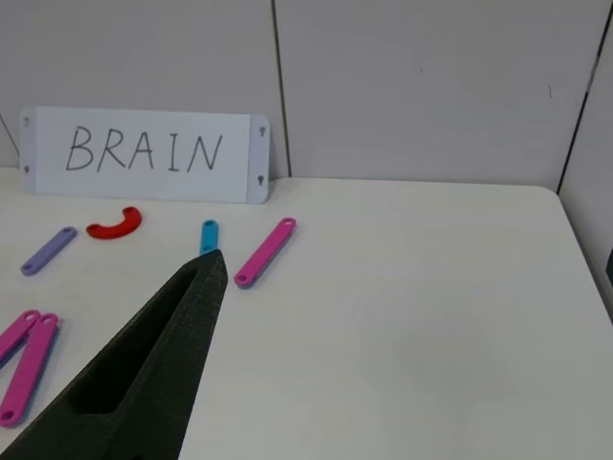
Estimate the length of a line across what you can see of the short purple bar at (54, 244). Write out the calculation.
Real span ≈ 8.4 cm
Opposite edges: (24, 274), (74, 227)
Apparent span = √((74 - 24)² + (274 - 227)²) = 69 px
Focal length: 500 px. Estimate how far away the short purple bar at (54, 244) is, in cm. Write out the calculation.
Distance from the camera = focal length · real span / apparent span = 500 · 8.4 / 69 = 60.9 cm
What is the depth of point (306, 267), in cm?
58.1
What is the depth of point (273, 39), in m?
0.603
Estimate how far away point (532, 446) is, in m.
0.418
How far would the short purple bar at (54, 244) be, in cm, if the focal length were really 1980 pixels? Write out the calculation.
Distance from the camera = focal length · real span / apparent span = 1980 · 8.4 / 69 = 241.0 cm
